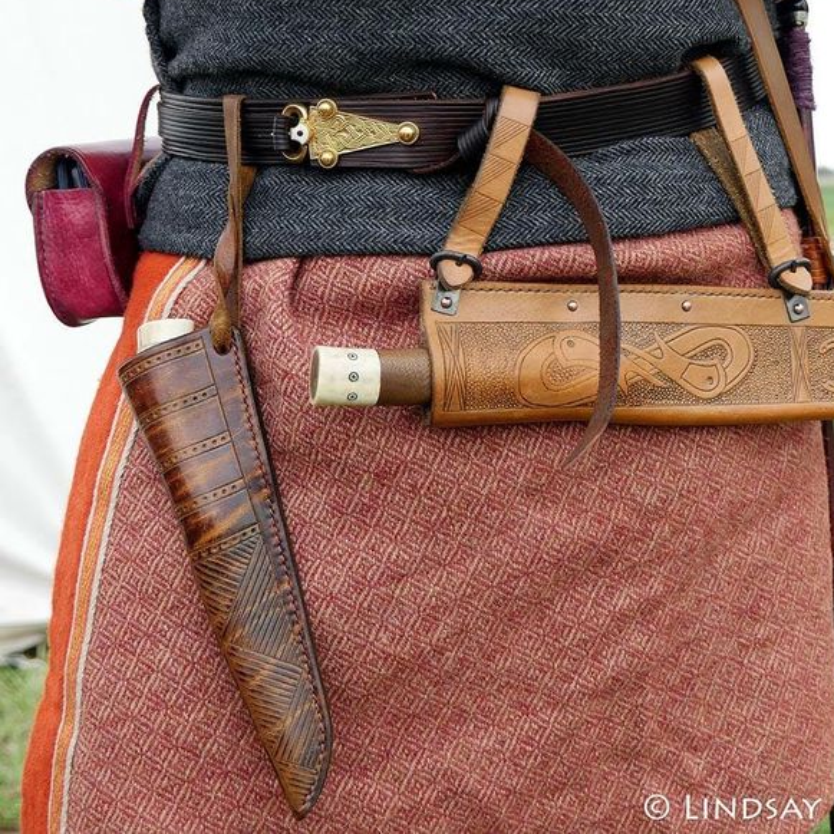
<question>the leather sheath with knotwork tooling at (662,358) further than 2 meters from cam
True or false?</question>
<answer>false</answer>
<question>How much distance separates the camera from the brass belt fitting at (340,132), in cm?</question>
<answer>around 105.8 centimeters</answer>
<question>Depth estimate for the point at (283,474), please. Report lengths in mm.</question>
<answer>around 1059 millimeters</answer>
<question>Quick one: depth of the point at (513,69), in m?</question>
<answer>around 1.058 meters</answer>
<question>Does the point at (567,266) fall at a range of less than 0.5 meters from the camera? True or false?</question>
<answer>false</answer>
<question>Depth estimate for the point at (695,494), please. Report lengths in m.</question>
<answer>around 1.105 meters</answer>
